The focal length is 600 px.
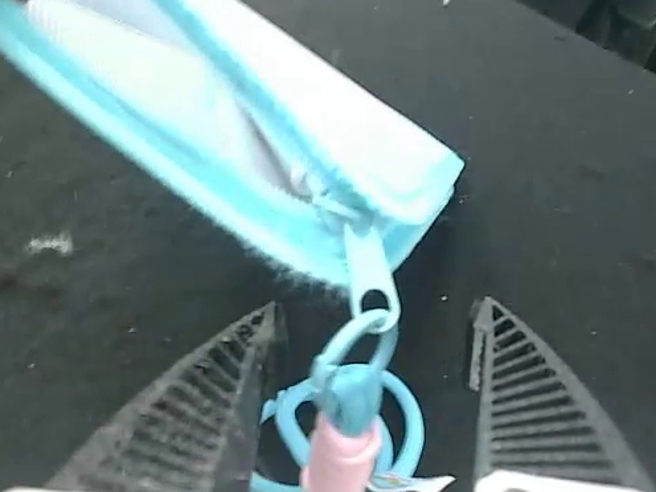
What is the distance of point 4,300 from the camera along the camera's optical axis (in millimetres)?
219

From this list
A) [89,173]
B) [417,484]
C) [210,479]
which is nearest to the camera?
[210,479]

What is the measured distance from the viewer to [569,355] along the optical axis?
24.8 cm

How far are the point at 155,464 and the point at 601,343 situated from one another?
216 millimetres

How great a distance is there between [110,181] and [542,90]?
24.4 centimetres

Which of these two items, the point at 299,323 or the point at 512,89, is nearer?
the point at 299,323

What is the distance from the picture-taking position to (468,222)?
27.8 cm

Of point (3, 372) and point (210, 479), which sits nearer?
point (210, 479)

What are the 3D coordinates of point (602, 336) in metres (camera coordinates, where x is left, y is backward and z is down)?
(-0.116, -0.255, 0.038)

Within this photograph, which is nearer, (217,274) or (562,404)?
(562,404)

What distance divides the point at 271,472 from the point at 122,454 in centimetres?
12.1

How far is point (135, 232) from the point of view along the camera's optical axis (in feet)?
0.803

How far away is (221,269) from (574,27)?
58.6 cm

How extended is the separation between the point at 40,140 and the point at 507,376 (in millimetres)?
233

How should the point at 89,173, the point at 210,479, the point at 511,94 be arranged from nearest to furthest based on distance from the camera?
the point at 210,479
the point at 89,173
the point at 511,94

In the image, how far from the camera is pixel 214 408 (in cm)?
10.0

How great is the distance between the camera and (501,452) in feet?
0.295

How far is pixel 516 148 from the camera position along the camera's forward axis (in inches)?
12.29

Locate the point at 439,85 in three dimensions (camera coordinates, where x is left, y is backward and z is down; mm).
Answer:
(-63, -333, -91)

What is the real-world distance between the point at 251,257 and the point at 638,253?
18.2cm

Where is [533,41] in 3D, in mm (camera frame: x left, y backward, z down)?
(-130, -374, -130)

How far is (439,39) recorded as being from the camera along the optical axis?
1.179ft

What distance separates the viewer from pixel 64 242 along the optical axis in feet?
0.776
